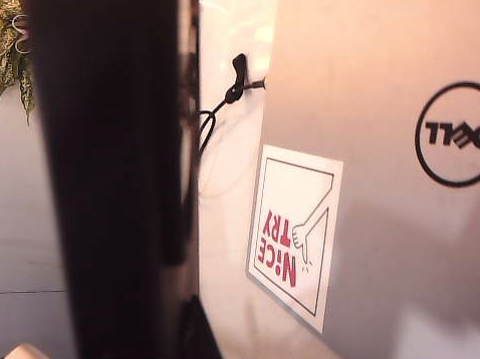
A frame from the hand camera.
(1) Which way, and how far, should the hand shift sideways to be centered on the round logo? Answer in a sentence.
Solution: For the fingers to line up with the round logo, the hand should shift 0.100 metres right.
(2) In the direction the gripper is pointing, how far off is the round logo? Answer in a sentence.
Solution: To be level with the round logo, the gripper must still advance 0.086 metres.
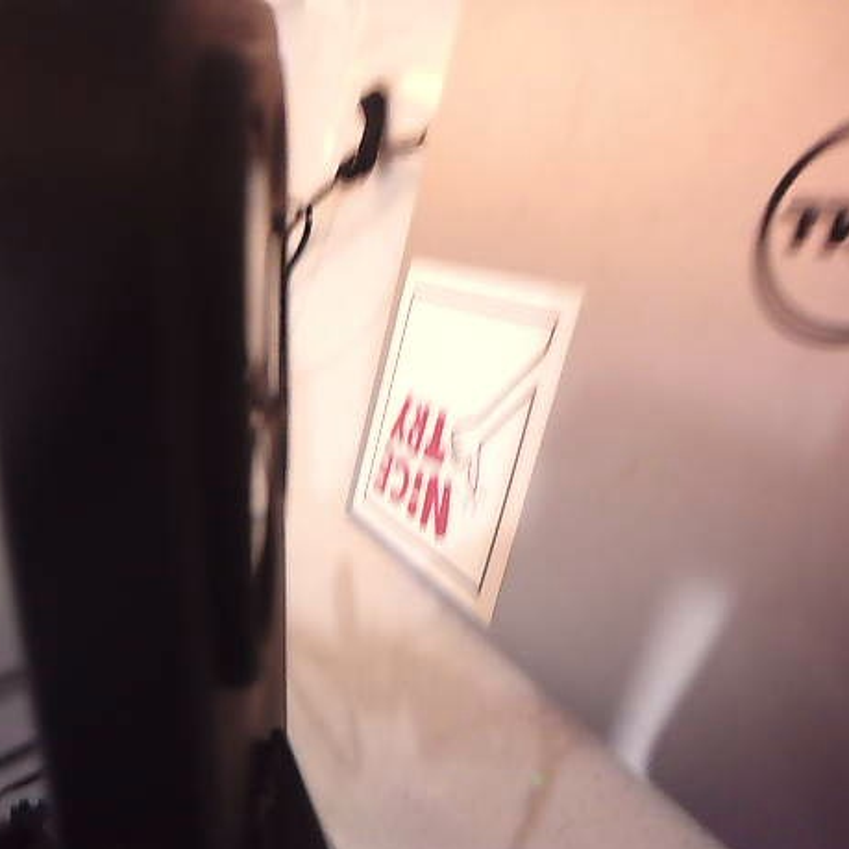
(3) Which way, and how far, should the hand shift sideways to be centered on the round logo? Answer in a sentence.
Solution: For the fingers to line up with the round logo, the hand should shift 0.098 metres right.
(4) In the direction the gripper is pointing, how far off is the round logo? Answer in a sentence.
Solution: To be level with the round logo, the gripper must still advance 0.086 metres.
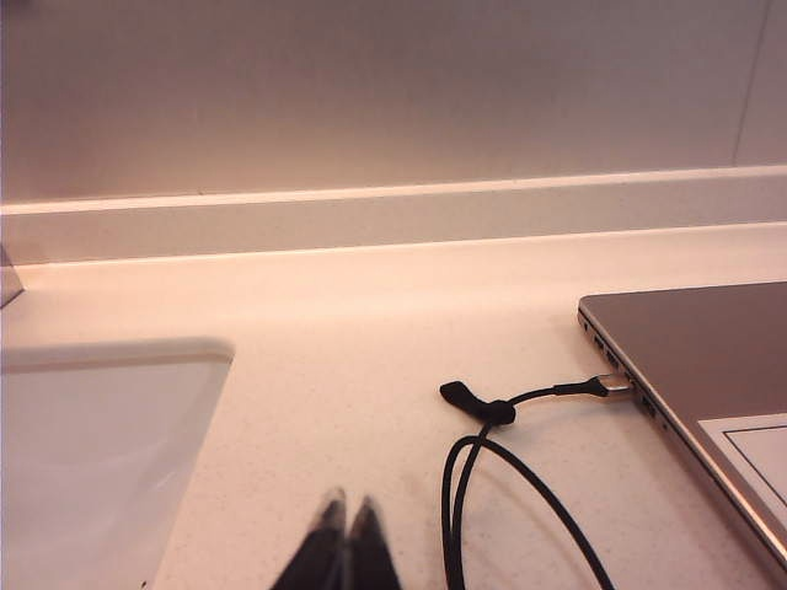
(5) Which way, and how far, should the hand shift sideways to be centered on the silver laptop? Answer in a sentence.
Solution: For the fingers to line up with the silver laptop, the hand should shift 0.168 metres right.
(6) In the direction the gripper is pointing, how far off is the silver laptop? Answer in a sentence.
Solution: To be level with the silver laptop, the gripper must still advance 0.188 metres.
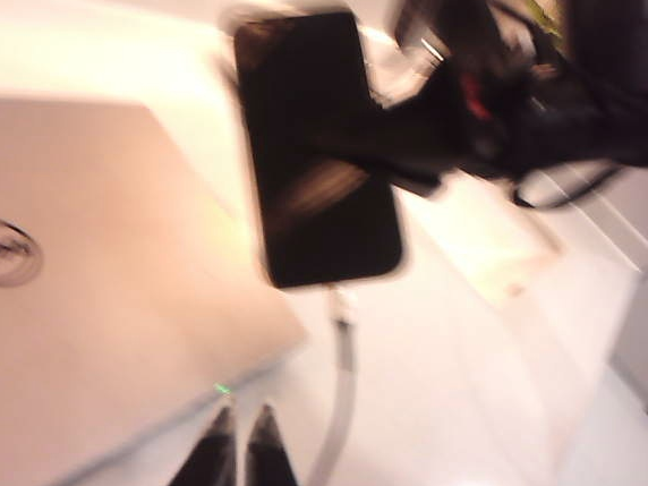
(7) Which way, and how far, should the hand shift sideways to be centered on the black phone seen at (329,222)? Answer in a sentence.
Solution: For the fingers to line up with the black phone, the hand should shift 0.026 metres right.
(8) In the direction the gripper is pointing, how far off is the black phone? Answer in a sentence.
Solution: To be level with the black phone, the gripper must still advance 0.177 metres.
